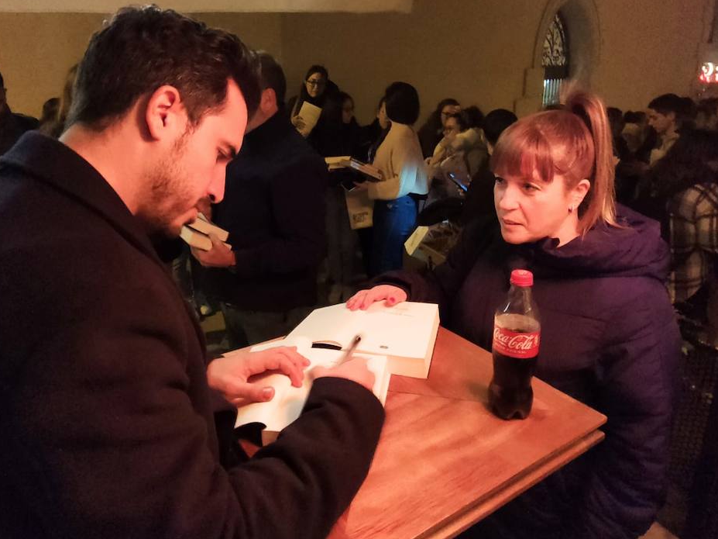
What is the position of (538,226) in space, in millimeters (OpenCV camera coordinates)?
(440, -105, 1423)

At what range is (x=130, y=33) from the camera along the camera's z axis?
838 millimetres

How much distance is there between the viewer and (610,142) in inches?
58.4

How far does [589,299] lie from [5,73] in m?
5.59

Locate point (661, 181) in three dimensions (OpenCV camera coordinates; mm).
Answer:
(1502, -435, 2915)

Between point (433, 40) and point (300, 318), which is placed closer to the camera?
point (300, 318)

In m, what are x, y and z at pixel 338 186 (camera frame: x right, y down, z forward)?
(-0.16, -0.62, 4.25)

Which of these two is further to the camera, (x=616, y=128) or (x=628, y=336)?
(x=616, y=128)

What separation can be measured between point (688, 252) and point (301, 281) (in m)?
1.91

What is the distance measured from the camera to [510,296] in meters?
1.28

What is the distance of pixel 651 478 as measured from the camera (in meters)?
1.38

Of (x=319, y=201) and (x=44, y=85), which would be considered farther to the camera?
(x=44, y=85)

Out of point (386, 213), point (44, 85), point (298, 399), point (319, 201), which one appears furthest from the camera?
point (44, 85)

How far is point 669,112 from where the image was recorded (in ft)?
13.1

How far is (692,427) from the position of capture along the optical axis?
2186 mm

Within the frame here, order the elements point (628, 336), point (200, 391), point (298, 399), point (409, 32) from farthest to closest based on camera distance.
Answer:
point (409, 32) → point (628, 336) → point (298, 399) → point (200, 391)

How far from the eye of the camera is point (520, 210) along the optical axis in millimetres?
1411

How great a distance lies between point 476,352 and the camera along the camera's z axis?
1.41 m

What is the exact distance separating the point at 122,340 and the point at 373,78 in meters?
6.57

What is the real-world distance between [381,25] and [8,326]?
21.5 ft

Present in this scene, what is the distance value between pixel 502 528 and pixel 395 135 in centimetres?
308

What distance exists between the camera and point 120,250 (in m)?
0.69

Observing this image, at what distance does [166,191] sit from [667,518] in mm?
2617
